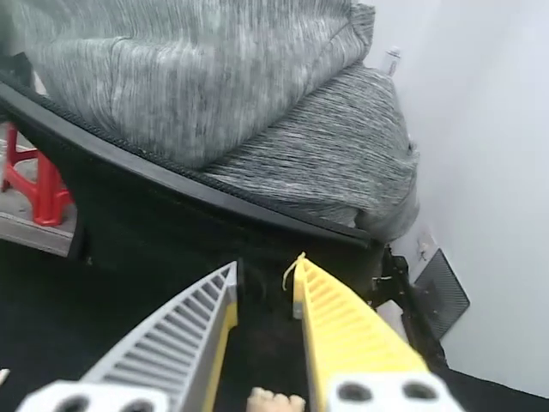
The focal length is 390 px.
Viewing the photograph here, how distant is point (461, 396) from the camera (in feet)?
1.409

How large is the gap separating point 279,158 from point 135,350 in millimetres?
318

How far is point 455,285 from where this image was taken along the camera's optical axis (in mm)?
1312

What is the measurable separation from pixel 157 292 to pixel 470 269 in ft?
3.817

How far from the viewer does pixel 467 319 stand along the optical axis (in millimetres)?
1207

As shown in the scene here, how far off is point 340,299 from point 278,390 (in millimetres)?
290

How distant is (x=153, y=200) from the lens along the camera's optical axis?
35.5cm

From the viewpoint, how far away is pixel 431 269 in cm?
148.2

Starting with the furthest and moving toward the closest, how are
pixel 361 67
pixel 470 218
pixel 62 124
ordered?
1. pixel 470 218
2. pixel 361 67
3. pixel 62 124

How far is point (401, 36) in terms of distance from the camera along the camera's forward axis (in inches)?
64.42

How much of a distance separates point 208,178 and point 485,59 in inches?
59.92

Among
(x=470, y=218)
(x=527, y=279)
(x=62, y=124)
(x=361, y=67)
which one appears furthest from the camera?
(x=470, y=218)

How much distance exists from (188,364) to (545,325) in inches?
44.57

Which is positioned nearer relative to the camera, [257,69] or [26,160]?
[257,69]

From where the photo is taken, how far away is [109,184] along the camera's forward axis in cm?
36.7

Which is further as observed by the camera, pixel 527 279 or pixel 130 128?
pixel 527 279

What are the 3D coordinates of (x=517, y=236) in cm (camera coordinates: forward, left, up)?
(111.8, -72.2, -10.0)

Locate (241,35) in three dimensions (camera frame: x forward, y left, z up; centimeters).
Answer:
(34.9, 2.1, 14.8)

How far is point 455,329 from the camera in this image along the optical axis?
1.243m

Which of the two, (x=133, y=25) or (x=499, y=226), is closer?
(x=133, y=25)

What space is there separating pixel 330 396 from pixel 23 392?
1.022 ft

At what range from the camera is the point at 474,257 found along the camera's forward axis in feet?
4.158

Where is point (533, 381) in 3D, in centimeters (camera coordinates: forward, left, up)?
(91.7, -63.5, -42.6)
